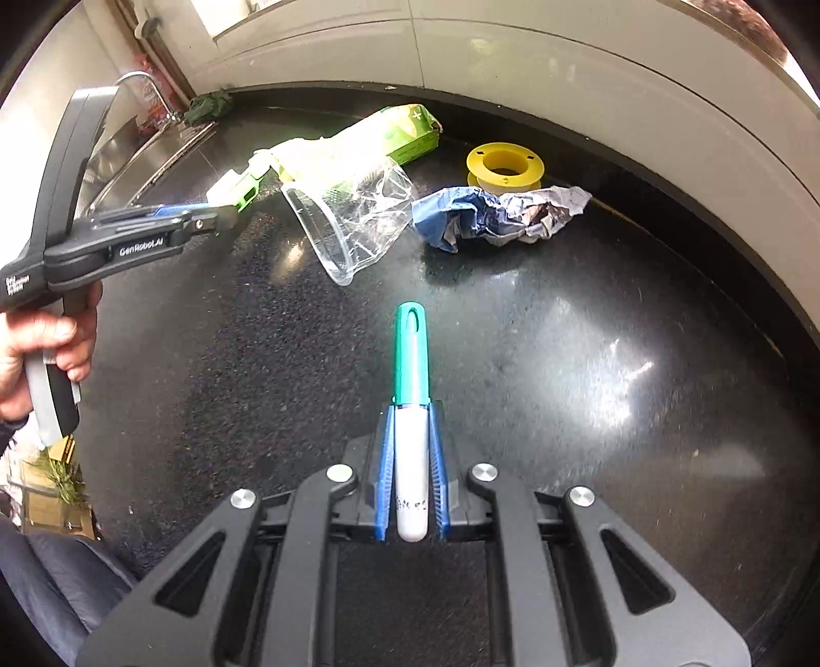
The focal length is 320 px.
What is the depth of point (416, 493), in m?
0.100
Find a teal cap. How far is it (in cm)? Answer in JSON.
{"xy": [411, 383], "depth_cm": 12.1}
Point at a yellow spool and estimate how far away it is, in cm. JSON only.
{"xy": [519, 165], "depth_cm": 20.0}
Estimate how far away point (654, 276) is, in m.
0.162
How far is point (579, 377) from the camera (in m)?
0.148
